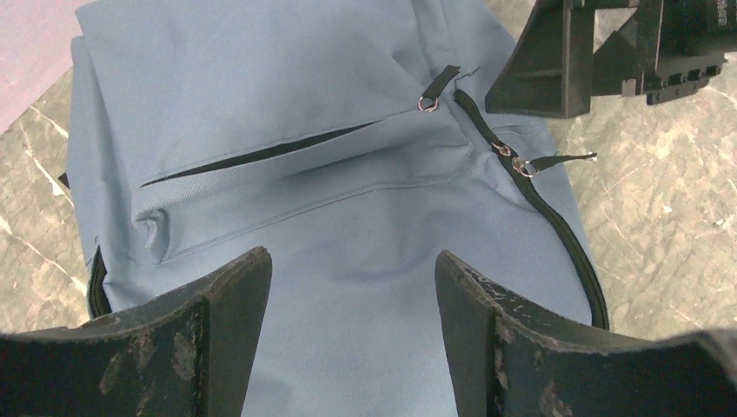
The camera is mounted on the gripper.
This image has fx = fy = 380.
After a 180-degree roll of the camera about its lens axis, is the black zipper at 98,303 pictured to the right or left of the black zip at 505,152?
=> right
If a vertical crop line were drawn between the black zipper at 98,303 and the black zip at 505,152, which side, right or left, should you keep to retain the black zipper at 98,303?
=> left
Pushing a blind up over this picture from the bottom, which disappears first: the black zip at 505,152 or the black zipper at 98,303?
=> the black zipper
If you slide a sheet of paper up over the printed photo from its bottom edge, which of the black zipper at 98,303 or the black zip at 505,152 gets hidden first?
=> the black zipper
